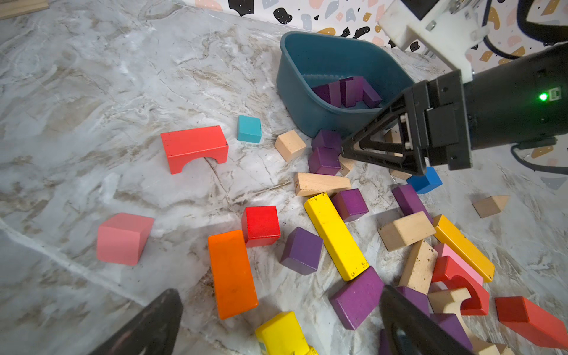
### Vector, fingertips to the red arch, camera axes x right, y up, z forward, inches.
-3.4, 3.2, 3.9

